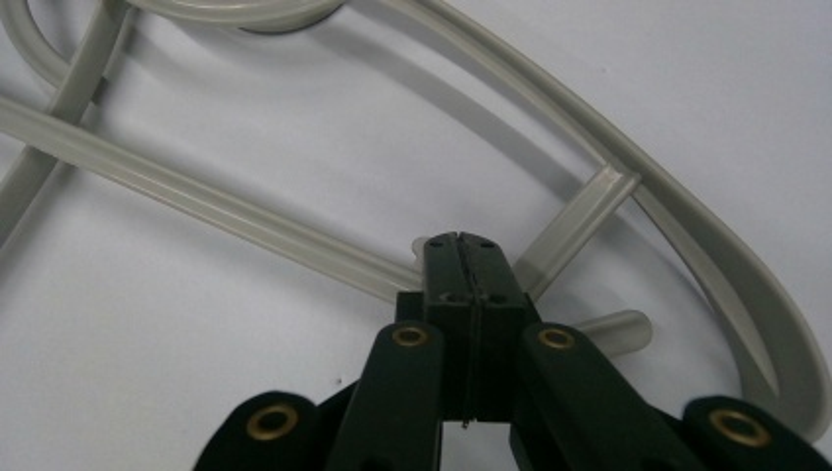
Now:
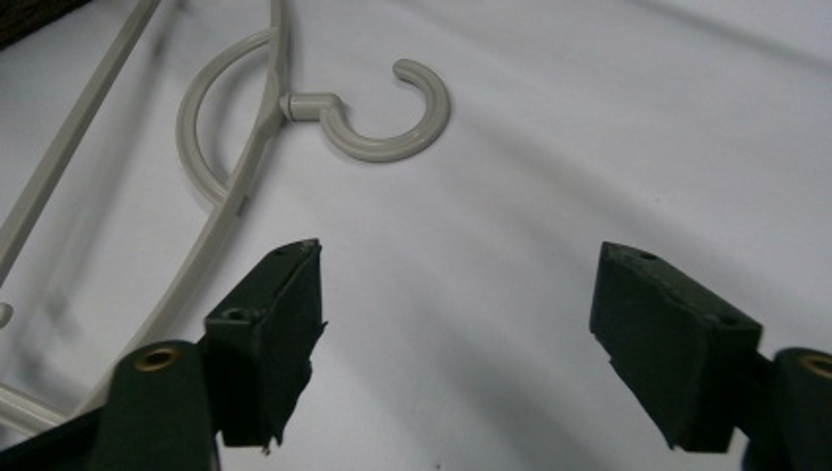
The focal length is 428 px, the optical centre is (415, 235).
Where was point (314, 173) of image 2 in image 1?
[191, 48]
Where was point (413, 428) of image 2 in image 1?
[307, 340]
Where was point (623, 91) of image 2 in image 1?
out of view
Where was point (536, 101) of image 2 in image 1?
out of view
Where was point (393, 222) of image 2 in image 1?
[287, 104]
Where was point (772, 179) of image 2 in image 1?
[730, 42]
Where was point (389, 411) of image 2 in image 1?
[280, 322]
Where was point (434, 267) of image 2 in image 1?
[336, 156]
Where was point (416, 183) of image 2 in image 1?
[317, 57]
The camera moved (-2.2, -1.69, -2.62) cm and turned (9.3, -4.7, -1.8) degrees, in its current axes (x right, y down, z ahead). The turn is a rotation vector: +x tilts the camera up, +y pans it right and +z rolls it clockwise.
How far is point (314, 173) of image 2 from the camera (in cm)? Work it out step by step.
Match in image 1: (191, 48)
Lens distortion: small
Corrected for the turn = (191, 48) rotated by (-9.3, 4.7, 1.8) degrees = (249, 125)
Disparity in x = 249 − 314 = -65 px
Pixels from centre = 249 − 415 = -166 px
Depth = (focal length × move right − pixels from centre × move ahead) ÷ disparity = (428 × (-2.2) − (-166) × (-2.62)) ÷ (-65) = (-941.6 − 434.92) ÷ (-65) = -1376.52 ÷ (-65) = 21.2 cm
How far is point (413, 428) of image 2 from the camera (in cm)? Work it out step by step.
Match in image 1: (307, 340)
Lens distortion: small
Corrected for the turn = (307, 340) rotated by (-9.3, 4.7, 1.8) degrees = (334, 412)
Disparity in x = 334 − 413 = -79 px
Pixels from centre = 334 − 415 = -81 px
Depth = (focal length × move right − pixels from centre × move ahead) ÷ disparity = (428 × (-2.2) − (-81) × (-2.62)) ÷ (-79) = (-941.6 − 212.22) ÷ (-79) = -1153.82 ÷ (-79) = 14.6 cm
